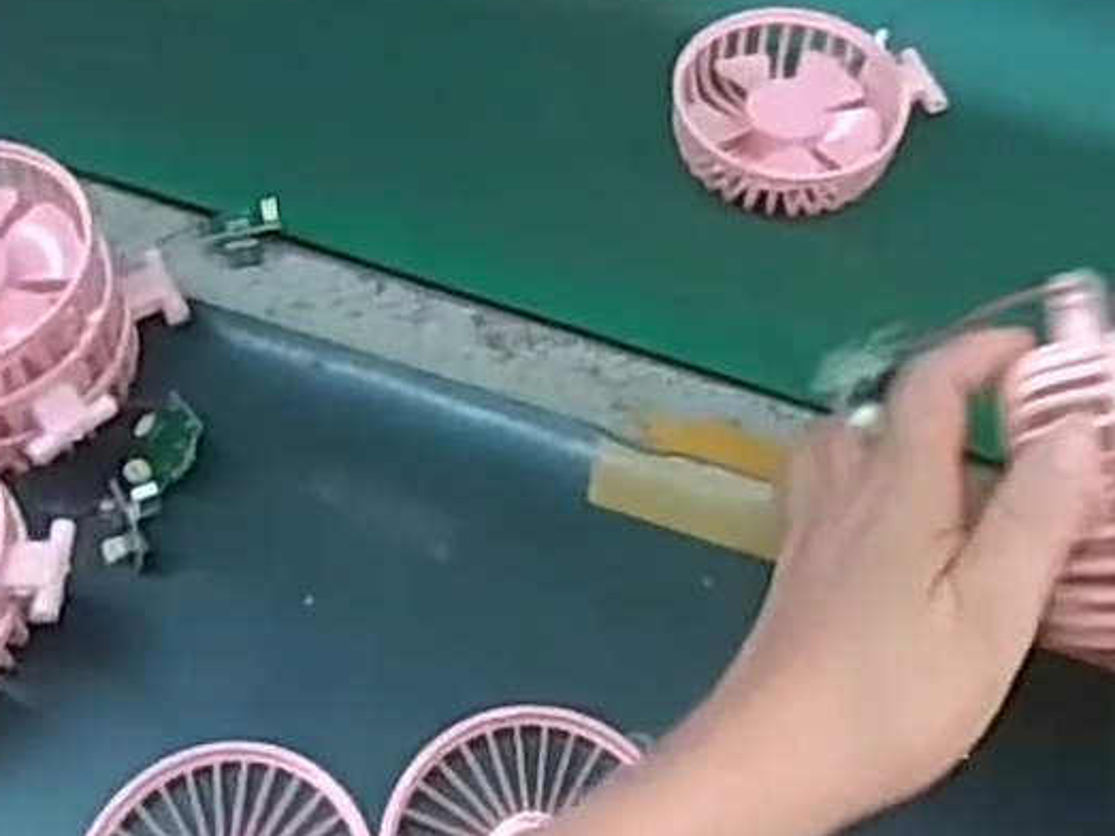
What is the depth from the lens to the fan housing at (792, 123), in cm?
57.6
